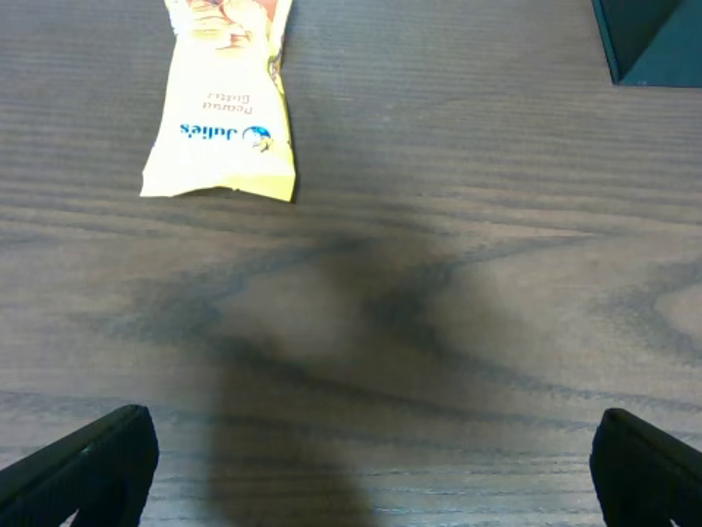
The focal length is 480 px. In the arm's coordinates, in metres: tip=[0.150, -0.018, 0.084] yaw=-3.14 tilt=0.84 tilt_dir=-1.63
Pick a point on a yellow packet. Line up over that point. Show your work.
Yellow packet: pixel (223, 147)
Going straight down, the gripper lands at: (349, 443)
Gap right in the image ≈ -0.059 m
Gap up in the image ≈ 0.119 m
Image right, in the arm's axes = (cos(yaw), sin(yaw)) = (cos(-3.14), sin(-3.14)) = (-1.000, -0.002)
Image up, in the arm's axes = (-sin(yaw), cos(yaw)) = (0.002, -1.000)
Move = gap right · image right + gap up · image up = -0.059 · (-1.000, -0.002) + 0.119 · (0.002, -1.000) = (0.059, -0.119) m
Target = tip + move = (0.150, -0.018) + (0.059, -0.119) = (0.209, -0.137) m
Distance to move = √(0.059² + (-0.119)²) = 0.133 m
Lined up to begin with (within 0.02 m)? 0.133 ≥ 0.02, so no
